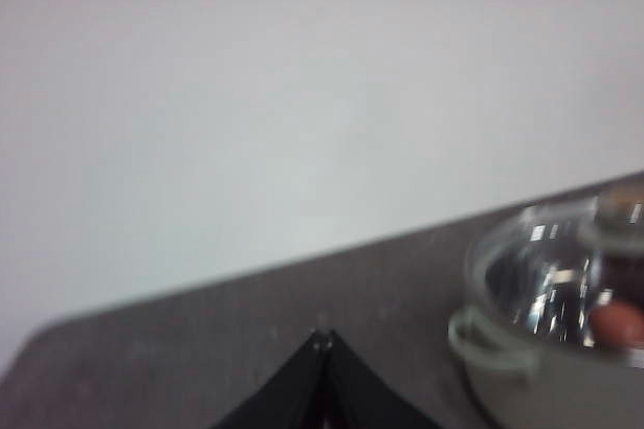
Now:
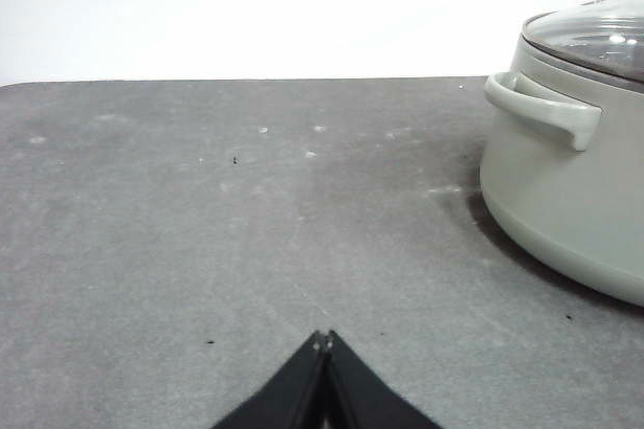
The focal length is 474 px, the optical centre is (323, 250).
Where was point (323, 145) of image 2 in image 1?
hidden
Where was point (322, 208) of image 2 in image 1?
hidden
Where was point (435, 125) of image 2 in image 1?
[418, 290]
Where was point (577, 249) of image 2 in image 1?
out of view
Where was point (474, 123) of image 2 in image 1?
[451, 281]
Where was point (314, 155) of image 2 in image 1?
hidden
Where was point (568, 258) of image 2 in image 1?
out of view
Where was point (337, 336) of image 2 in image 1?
on the gripper
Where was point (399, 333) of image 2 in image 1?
out of view
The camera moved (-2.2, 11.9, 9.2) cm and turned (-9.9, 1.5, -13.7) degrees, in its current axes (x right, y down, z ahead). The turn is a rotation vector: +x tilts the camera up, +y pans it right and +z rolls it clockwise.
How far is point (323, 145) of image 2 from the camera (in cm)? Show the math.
Match in image 1: hidden, so can't triangulate
Depth ≈ 51.2 cm
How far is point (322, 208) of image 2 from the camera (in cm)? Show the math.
Match in image 1: hidden, so can't triangulate
Depth ≈ 40.3 cm
